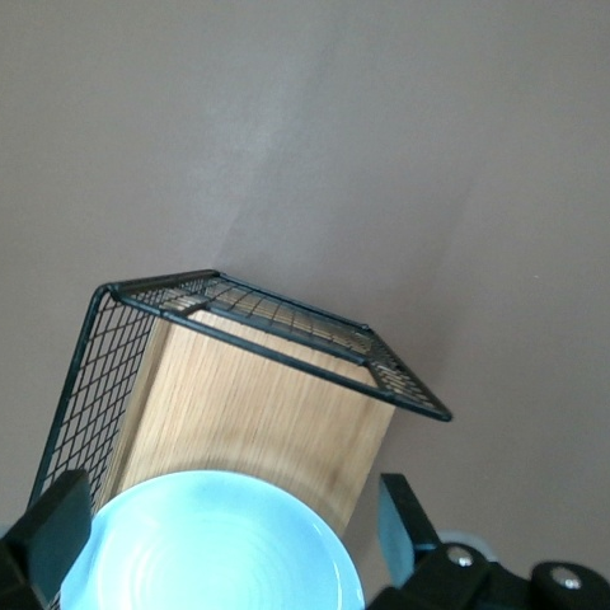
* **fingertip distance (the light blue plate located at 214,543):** 16.7 cm
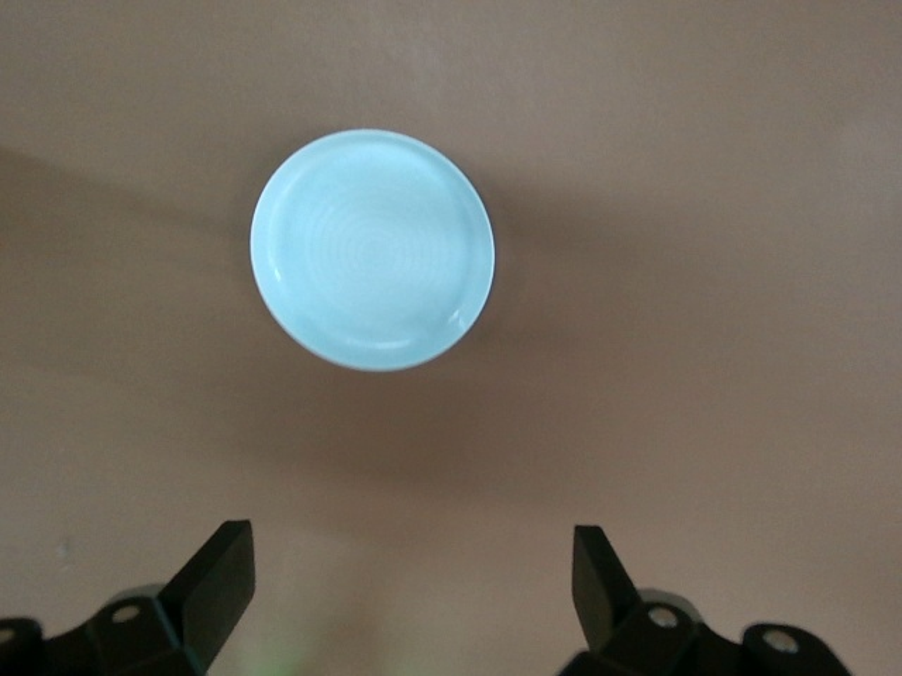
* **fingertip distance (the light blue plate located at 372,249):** 30.0 cm
